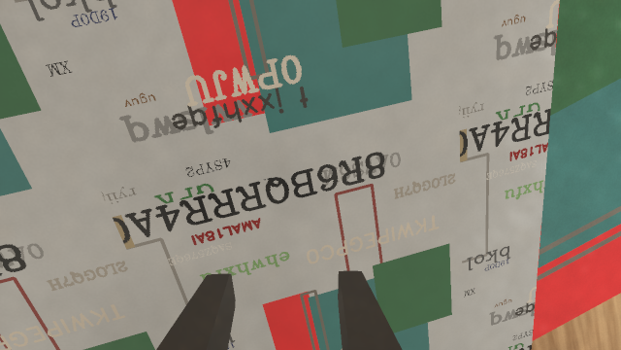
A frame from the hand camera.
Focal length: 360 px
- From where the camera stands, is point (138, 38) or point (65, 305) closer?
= point (138, 38)
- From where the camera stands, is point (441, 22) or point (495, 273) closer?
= point (441, 22)
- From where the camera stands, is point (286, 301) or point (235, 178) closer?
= point (235, 178)
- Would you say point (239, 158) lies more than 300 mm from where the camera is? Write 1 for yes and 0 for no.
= 0
